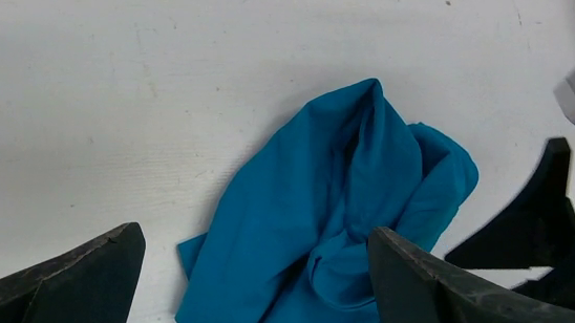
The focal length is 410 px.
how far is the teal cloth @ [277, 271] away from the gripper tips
165 mm

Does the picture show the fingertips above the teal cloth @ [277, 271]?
yes

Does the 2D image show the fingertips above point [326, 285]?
yes

